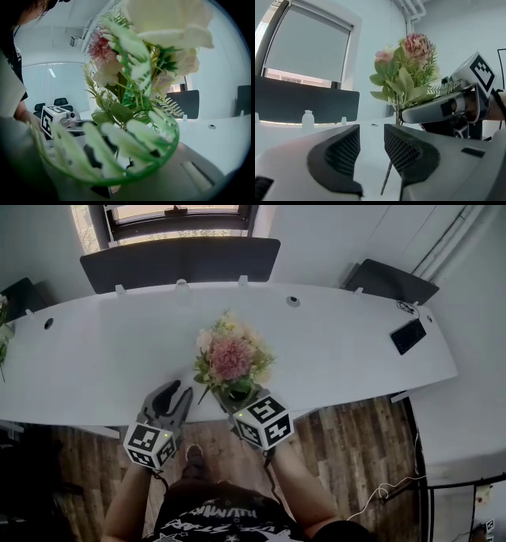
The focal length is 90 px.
Operator: Nearer to camera: the point at [417, 51], or the point at [295, 87]?
Robot: The point at [417, 51]
Operator: Nearer to camera: the point at [383, 46], or the bouquet seen at [410, 69]?
Robot: The bouquet seen at [410, 69]
Operator: Nearer to camera: the point at [362, 112], or the point at [398, 154]?
Robot: The point at [398, 154]
Operator: Between the point at [335, 47] and the bouquet seen at [410, 69], how far is it? Answer in mm.
Robot: 889 millimetres
Operator: Give the depth of the point at [335, 47] relative to the camera. Answer in mm.
Robot: 727 millimetres
